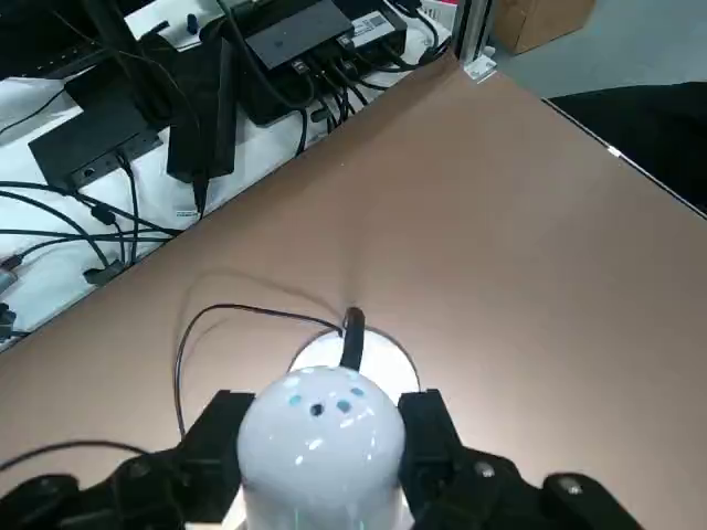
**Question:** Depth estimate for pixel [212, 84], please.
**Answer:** 54.9 cm.

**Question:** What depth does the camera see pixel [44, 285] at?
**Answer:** 51.5 cm.

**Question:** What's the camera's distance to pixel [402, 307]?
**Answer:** 48.9 cm.

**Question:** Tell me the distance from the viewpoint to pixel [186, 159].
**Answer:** 53.9 cm.

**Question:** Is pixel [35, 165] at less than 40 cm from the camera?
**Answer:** No.

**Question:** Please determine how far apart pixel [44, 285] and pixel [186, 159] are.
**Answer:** 22.9 cm.

